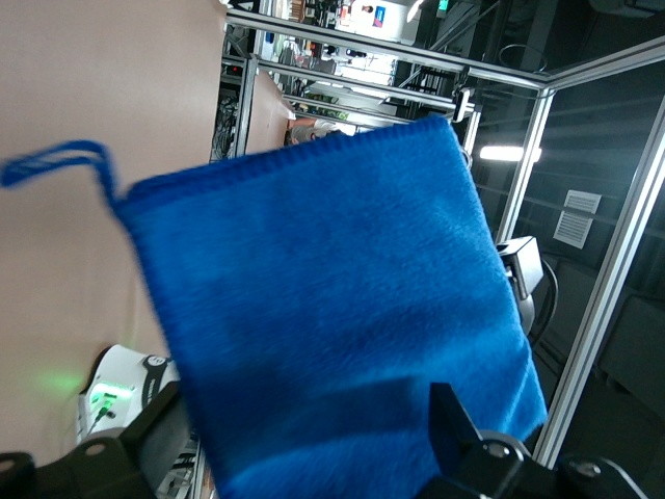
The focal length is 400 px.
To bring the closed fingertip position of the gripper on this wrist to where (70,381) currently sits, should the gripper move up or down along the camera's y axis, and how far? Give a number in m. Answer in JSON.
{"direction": "down", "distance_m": 0.189}

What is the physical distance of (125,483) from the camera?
0.277ft

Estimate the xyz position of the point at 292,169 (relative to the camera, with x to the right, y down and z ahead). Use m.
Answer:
(-0.016, -0.031, 0.150)

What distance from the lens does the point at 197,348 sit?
0.433ft

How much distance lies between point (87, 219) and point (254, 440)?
0.773 meters

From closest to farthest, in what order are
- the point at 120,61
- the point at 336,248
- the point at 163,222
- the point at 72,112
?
the point at 163,222 → the point at 336,248 → the point at 72,112 → the point at 120,61

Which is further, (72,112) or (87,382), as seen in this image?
(87,382)

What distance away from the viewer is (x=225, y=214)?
13.9cm

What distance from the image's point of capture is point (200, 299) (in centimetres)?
13.4

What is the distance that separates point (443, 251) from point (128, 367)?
97.6 cm

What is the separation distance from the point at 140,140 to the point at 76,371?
51.3 centimetres

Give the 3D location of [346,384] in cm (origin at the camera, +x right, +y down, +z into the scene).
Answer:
(0.4, 4.8, 14.8)

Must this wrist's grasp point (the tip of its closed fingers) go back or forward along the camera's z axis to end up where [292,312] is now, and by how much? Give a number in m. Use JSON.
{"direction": "back", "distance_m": 0.019}

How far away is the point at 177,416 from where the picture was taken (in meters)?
0.136

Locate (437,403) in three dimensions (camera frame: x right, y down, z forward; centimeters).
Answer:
(3.5, 5.1, 13.6)

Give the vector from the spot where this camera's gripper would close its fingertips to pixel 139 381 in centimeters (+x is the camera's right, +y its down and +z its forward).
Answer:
(-45.2, 23.7, 77.9)

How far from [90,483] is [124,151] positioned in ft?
2.926

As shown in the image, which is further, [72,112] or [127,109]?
[127,109]

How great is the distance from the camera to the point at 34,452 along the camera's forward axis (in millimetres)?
722

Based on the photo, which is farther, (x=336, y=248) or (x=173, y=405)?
(x=336, y=248)

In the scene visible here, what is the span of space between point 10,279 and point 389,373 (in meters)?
0.655

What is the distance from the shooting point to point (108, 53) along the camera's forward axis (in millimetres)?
725

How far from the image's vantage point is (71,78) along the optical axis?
2.080ft

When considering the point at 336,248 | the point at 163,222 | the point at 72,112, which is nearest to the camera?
the point at 163,222

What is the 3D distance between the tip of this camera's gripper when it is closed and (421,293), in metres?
0.065

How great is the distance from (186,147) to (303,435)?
48.19 inches

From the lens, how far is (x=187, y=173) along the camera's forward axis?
13.7 centimetres
